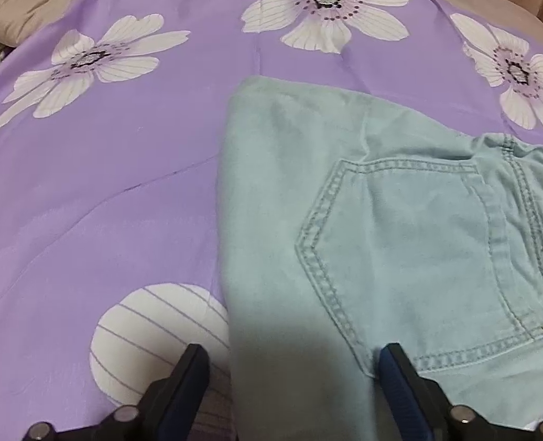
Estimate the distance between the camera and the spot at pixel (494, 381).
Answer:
Maybe 0.094 m.
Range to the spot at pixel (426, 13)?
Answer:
Close to 0.332 m.
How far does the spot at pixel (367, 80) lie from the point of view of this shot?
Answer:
Maybe 0.262 m.
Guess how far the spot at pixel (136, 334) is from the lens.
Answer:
That's 0.116 m.
